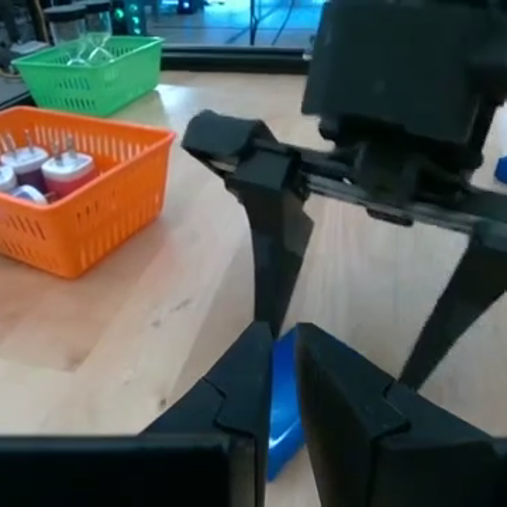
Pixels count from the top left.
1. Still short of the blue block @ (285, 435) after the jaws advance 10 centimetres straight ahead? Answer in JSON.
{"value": false}
